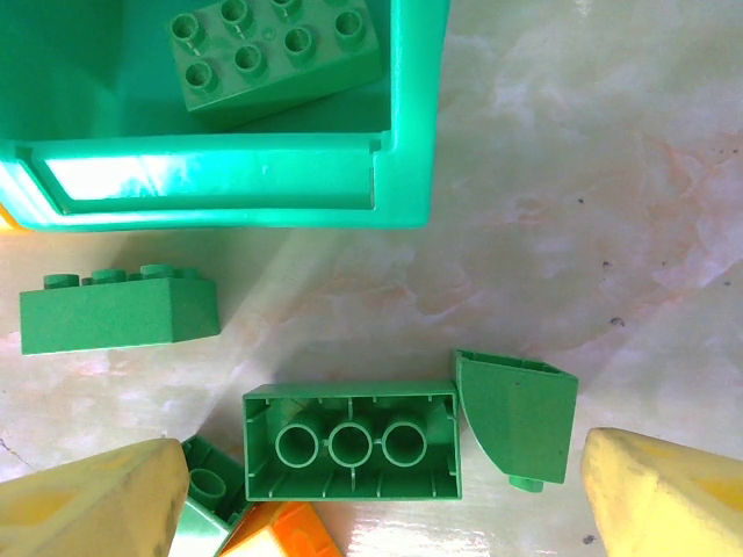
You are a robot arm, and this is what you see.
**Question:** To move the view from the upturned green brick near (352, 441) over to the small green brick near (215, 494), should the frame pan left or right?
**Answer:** left

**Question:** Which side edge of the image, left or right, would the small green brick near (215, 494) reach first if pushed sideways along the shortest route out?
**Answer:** left

